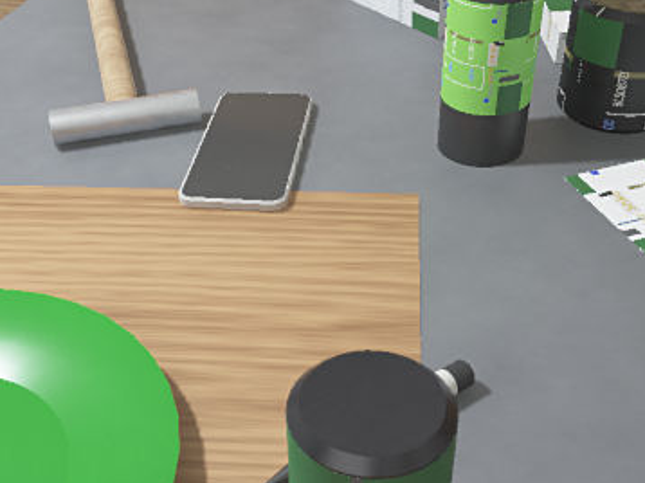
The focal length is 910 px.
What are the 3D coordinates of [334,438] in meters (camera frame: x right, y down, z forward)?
(0.003, 0.058, 0.266)

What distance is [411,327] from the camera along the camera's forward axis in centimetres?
50.6

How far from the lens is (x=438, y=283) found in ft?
1.763

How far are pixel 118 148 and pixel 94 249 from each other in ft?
0.413

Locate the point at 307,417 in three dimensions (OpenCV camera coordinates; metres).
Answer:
(-0.005, 0.053, 0.273)

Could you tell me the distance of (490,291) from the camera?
1.743 feet

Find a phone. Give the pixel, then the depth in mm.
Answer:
[249,152], 645 mm

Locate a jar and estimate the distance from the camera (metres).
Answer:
(629, 40), 0.624 metres

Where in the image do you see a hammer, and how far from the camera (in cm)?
(118, 83), 70.0 cm

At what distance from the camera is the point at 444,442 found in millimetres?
269

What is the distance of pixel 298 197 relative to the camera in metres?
0.612

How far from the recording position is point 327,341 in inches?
19.58

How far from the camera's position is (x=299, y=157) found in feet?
2.148

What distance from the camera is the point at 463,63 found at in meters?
0.601
